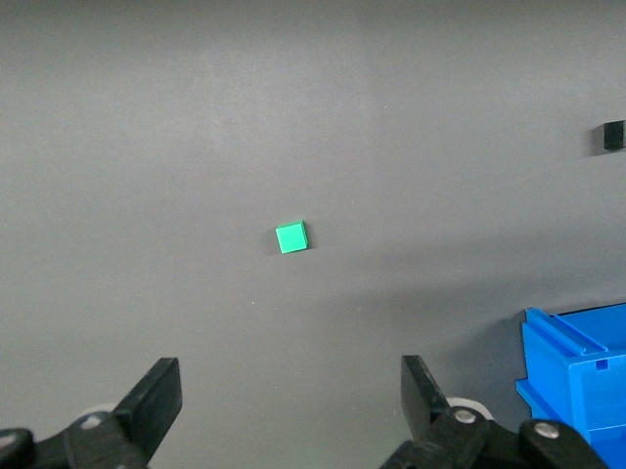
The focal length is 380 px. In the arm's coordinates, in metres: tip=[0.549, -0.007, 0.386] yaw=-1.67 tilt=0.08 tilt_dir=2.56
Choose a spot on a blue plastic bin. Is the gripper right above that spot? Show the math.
Blue plastic bin: pixel (574, 386)
Spot straight below the gripper: (319, 238)
Error right in the picture ≈ 0.300 m
Error up in the picture ≈ -0.159 m
Picture right, in the arm's axes = (cos(yaw), sin(yaw)) = (cos(-1.67), sin(-1.67)) = (-0.099, -0.995)
Picture up, in the arm's axes = (-sin(yaw), cos(yaw)) = (0.995, -0.099)
Move = error right × picture right + error up × picture up = 0.300 × (-0.099, -0.995) + (-0.159) × (0.995, -0.099) = (-0.188, -0.283) m
Target = tip + move = (0.549, -0.007) + (-0.188, -0.283) = (0.361, -0.290) m
Length of the move = √((-0.188)² + (-0.283)²) = 0.340 m
Lined up (within 0.02 m)? 0.340 ≥ 0.02, so no
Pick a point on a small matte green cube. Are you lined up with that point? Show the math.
Small matte green cube: pixel (291, 234)
Spot straight below the gripper: (319, 238)
Error right in the picture ≈ -0.037 m
Error up in the picture ≈ 0.009 m
Picture right, in the arm's axes = (cos(yaw), sin(yaw)) = (cos(-1.67), sin(-1.67)) = (-0.099, -0.995)
Picture up, in the arm's axes = (-sin(yaw), cos(yaw)) = (0.995, -0.099)
Move = error right × picture right + error up × picture up = -0.037 × (-0.099, -0.995) + 0.009 × (0.995, -0.099) = (0.013, 0.036) m
Target = tip + move = (0.549, -0.007) + (0.013, 0.036) = (0.562, 0.029) m
Length of the move = √(0.013² + 0.036²) = 0.038 m
Lined up (within 0.02 m)? 0.038 ≥ 0.02, so no
